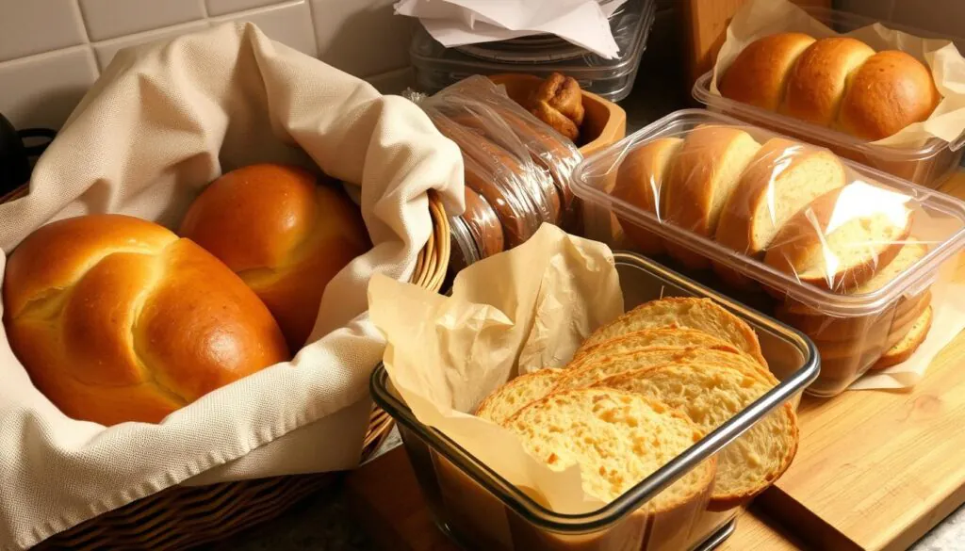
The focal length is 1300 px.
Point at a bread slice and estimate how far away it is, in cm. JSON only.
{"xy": [612, 443], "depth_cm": 72.6}
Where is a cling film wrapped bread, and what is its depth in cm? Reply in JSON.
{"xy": [507, 161], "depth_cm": 96.2}
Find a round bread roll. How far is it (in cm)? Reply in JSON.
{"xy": [278, 237], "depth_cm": 83.7}
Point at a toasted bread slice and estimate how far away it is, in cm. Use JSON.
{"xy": [661, 360], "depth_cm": 78.3}
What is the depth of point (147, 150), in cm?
87.8
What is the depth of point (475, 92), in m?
1.04
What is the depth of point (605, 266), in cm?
86.2
